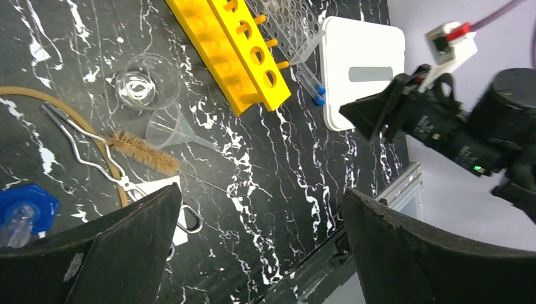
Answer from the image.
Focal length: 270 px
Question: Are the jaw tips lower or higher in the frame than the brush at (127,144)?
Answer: lower

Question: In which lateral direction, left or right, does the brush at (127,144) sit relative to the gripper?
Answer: left

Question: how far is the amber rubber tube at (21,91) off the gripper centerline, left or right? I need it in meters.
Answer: 0.237 m left

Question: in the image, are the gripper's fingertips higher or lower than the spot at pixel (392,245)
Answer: higher

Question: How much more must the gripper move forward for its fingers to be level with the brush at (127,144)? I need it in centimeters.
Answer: 12.9 cm

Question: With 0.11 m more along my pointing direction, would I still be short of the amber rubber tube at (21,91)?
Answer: yes

